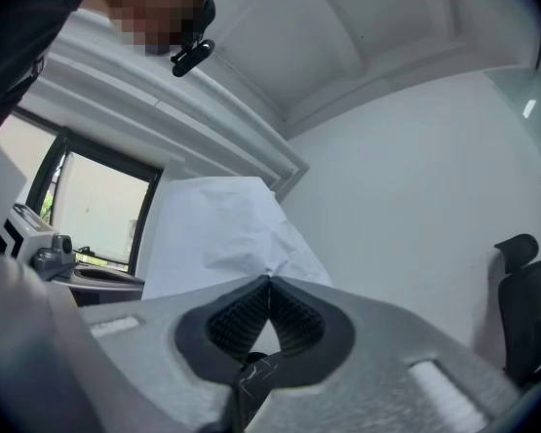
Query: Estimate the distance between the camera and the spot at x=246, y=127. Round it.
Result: The depth is 39in.
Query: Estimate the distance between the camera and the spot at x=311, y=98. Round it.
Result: The depth is 65in.
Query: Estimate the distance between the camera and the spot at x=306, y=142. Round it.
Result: The depth is 56in.
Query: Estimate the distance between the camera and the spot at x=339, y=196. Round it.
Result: The depth is 41in.
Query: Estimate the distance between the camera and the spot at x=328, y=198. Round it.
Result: The depth is 44in.
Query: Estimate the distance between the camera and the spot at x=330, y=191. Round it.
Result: The depth is 44in.
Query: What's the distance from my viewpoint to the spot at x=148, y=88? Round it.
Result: The depth is 21in.
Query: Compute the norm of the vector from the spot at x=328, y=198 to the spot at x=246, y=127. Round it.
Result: It's about 34in.
